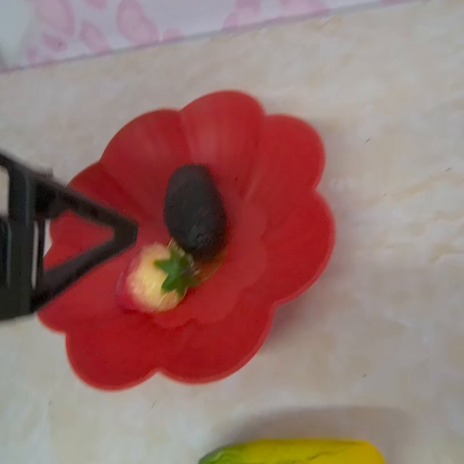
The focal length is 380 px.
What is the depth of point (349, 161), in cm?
33.5
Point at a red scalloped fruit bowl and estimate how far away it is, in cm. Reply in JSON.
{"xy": [260, 152], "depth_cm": 33.2}
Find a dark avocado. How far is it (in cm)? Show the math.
Position in the image: (195, 216)
Edge pixels: (177, 170), (212, 258)
Size in the image = √((212 - 177)² + (258 - 170)²) = 95 px
True size ≈ 7.7 cm
Distance from the camera = focal length × true size / size in the image = 380 × 7.7 / 95 = 30.8 cm
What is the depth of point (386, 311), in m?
0.273
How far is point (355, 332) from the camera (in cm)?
27.4
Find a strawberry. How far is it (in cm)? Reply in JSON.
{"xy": [161, 275], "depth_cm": 29.1}
